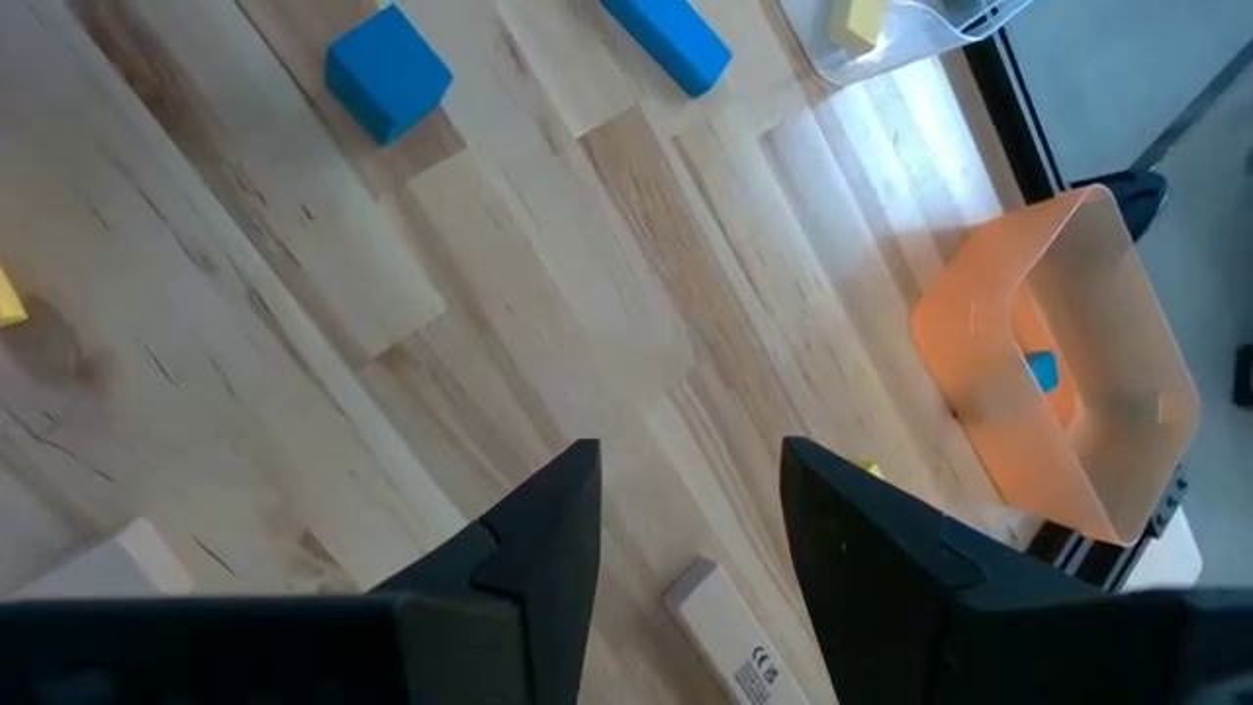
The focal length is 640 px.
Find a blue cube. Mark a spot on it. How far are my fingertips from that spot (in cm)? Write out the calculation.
Where the fingertips would meet: pixel (701, 462), depth ≈ 10.9 cm
Blue cube: pixel (388, 77), depth ≈ 21.8 cm
Forward = object depth − fingertip depth = 21.8 − 10.9 = 10.9 cm
Right of the fingertips ≈ -9.7 cm
Down from the fingertips ≈ -11.4 cm
Straight-line distance = √(forward² + right² + down²) = √(10.9² + (-9.7)² + (-11.4)²) = 18.5 cm
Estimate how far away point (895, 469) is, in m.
0.375
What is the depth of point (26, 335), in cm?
19.5
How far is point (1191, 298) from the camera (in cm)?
242.4
